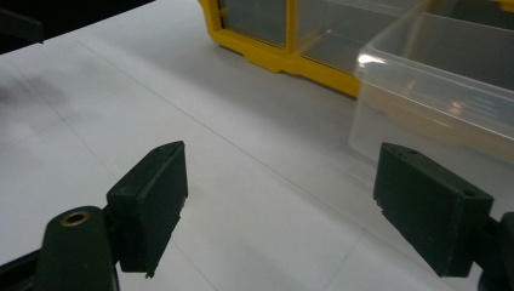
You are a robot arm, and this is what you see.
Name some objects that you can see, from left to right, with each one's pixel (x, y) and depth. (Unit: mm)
clear plastic container: [264, 21]; 303 mm
yellow storage box: [320, 41]; 266 mm
clear plastic container: [331, 33]; 252 mm
clear plastic container: [439, 87]; 121 mm

